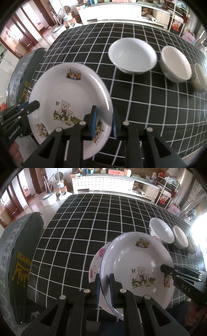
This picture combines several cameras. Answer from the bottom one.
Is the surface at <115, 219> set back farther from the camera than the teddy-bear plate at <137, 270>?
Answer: yes
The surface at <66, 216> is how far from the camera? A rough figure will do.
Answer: Its depth is about 28 centimetres.
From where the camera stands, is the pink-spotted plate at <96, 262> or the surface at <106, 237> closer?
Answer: That would be the pink-spotted plate at <96, 262>.
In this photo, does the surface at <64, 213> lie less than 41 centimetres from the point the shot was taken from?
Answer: yes
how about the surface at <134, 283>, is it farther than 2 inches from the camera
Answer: yes
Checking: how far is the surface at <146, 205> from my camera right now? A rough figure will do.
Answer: The surface at <146, 205> sits about 36 centimetres away.
